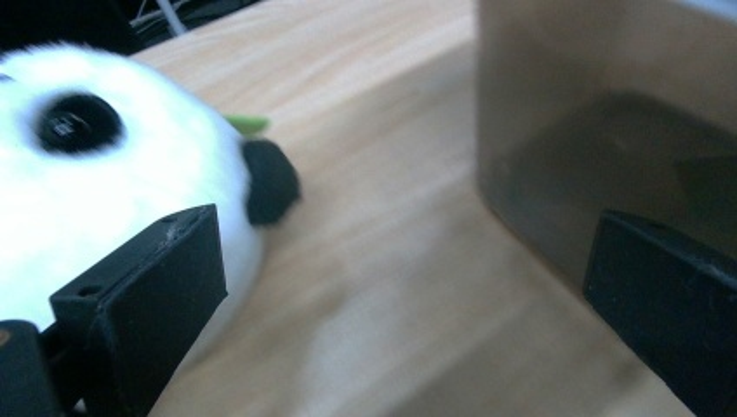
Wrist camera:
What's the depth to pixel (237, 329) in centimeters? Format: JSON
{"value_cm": 16.0}
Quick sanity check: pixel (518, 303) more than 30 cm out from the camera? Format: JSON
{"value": false}
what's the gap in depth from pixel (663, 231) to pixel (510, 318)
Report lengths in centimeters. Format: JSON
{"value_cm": 7.4}
